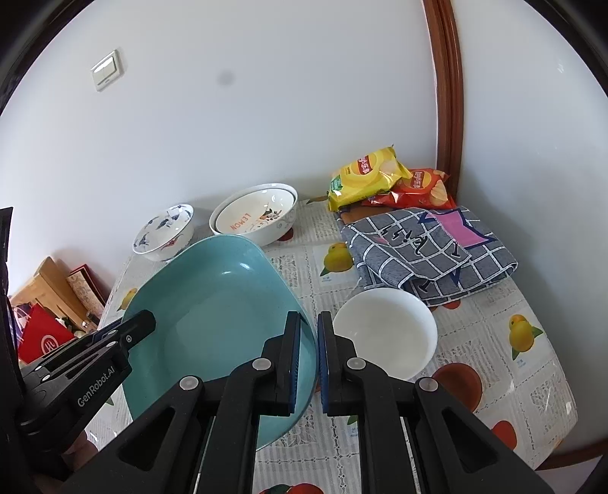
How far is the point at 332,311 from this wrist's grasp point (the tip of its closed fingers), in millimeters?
218

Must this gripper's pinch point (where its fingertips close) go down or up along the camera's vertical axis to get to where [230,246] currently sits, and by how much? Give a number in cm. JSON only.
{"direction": "up", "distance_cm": 4.5}

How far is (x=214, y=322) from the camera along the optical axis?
0.142m

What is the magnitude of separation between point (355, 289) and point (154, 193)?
1.845ft

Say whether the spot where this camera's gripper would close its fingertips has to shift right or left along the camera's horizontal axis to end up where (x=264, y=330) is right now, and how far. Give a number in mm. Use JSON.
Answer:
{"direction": "left", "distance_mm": 27}

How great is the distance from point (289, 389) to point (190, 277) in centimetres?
11.9

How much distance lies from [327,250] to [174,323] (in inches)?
12.48

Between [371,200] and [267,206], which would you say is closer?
[371,200]

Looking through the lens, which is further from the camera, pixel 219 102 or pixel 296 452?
pixel 219 102

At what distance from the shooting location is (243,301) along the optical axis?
143 mm

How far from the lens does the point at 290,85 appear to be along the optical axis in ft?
1.351

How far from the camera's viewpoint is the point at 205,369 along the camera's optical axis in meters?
0.132

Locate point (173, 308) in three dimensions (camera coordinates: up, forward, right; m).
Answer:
(-0.036, 0.148, -0.099)

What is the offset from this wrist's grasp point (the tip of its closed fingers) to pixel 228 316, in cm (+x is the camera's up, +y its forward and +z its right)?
(0.0, 1.2, -5.3)

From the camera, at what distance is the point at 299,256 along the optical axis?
0.431 m

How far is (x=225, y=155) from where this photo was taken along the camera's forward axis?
498 millimetres

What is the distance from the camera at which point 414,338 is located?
260 millimetres

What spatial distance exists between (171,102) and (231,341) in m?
0.547

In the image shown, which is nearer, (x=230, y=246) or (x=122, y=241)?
(x=230, y=246)

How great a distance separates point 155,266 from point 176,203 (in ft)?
0.581

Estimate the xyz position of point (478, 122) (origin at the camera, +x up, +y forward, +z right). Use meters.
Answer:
(0.328, 0.377, 0.408)

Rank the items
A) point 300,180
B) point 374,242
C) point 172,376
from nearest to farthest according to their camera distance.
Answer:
1. point 172,376
2. point 374,242
3. point 300,180

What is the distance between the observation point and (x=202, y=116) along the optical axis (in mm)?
424

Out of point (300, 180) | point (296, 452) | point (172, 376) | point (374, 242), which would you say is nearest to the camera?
point (172, 376)

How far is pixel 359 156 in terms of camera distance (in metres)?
0.547

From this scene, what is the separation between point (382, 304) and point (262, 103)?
1.556 ft

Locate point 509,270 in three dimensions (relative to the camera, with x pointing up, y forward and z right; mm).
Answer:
(-19, 278, 326)
